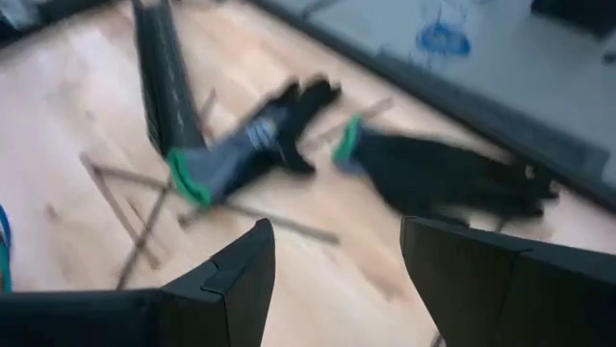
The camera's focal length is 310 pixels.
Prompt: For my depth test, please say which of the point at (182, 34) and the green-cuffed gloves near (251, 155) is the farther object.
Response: point at (182, 34)

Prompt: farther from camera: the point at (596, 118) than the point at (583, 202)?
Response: Yes.

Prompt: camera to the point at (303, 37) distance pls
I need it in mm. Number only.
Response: 496

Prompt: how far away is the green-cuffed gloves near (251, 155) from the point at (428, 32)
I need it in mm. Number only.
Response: 1968

